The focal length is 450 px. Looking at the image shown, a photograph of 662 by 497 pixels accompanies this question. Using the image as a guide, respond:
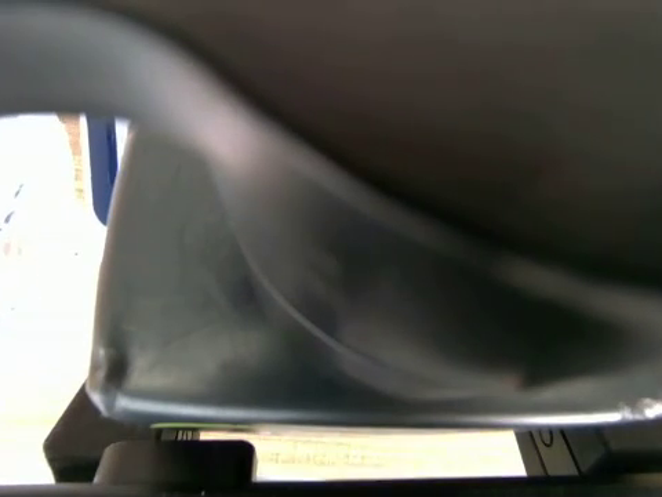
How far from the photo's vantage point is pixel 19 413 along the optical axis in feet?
0.718

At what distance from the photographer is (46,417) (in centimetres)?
22.1

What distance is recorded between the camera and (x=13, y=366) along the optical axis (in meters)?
0.219

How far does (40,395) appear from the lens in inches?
8.71

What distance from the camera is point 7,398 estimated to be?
0.218 meters

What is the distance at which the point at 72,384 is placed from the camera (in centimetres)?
22.5
